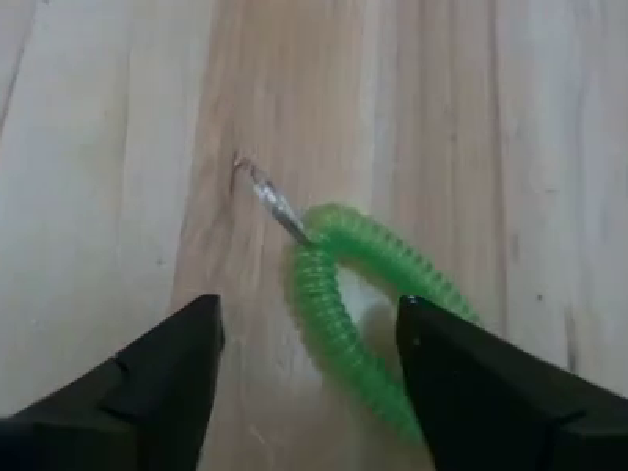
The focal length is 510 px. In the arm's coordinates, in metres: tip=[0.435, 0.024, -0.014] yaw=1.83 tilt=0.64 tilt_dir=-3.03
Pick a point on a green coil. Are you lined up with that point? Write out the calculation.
Green coil: pixel (350, 240)
Spot straight below the gripper: (308, 314)
Gap right in the picture ≈ 0.009 m
Gap up in the picture ≈ 0.015 m
Picture right, in the arm's axes = (cos(yaw), sin(yaw)) = (cos(1.83), sin(1.83)) = (-0.256, 0.967)
Picture up, in the arm's axes = (-sin(yaw), cos(yaw)) = (-0.967, -0.256)
Move = gap right * picture right + gap up * picture up = 0.009 * (-0.256, 0.967) + 0.015 * (-0.967, -0.256) = (-0.017, 0.005) m
New position = tip + move = (0.435, 0.024) + (-0.017, 0.005) = (0.418, 0.029) m
Length of the move = sqrt((-0.017)^2 + 0.005^2) = 0.018 m
Lined up (within 0.02 m)? 0.018 < 0.02, so yes
